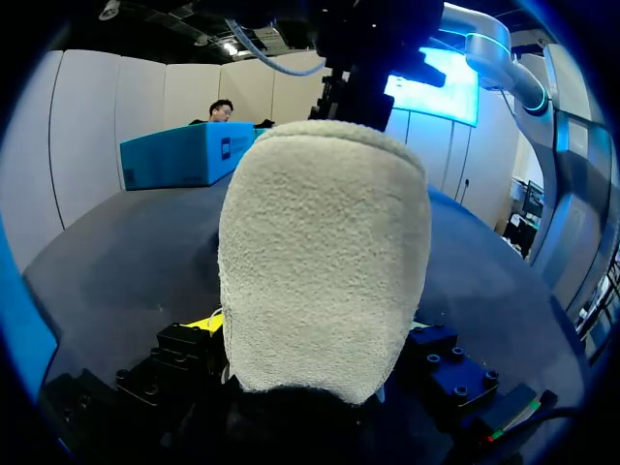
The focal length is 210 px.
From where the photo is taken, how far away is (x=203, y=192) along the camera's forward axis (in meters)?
0.370

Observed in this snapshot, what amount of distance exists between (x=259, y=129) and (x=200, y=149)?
1.515 m

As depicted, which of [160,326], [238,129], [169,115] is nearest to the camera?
[160,326]

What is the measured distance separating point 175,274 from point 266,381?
0.520 ft

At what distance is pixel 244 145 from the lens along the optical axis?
1.938 ft

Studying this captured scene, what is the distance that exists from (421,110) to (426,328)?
1.827 meters

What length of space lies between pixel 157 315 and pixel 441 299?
0.822 feet

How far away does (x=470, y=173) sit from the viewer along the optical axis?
178.7 cm

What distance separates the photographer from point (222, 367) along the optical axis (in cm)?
6.9

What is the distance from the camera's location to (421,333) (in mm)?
68

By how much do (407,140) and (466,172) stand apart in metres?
0.850

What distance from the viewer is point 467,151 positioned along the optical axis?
169.3 cm

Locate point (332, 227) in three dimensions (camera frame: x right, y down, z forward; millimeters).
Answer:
(6, -2, 49)

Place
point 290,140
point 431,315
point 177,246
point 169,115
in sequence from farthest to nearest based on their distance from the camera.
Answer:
point 169,115 > point 177,246 > point 431,315 > point 290,140

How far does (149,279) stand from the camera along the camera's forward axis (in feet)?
0.502

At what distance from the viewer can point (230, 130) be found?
0.457 meters

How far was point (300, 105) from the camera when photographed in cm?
200.8

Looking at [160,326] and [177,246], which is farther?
[177,246]

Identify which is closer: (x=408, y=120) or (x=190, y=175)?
(x=190, y=175)

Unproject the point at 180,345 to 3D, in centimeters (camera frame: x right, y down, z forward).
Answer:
(-4.6, 3.9, 5.6)

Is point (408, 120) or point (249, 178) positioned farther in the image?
point (408, 120)

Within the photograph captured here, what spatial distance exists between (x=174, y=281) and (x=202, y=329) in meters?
0.119

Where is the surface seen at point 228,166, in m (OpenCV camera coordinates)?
(-0.211, -0.187, 0.488)
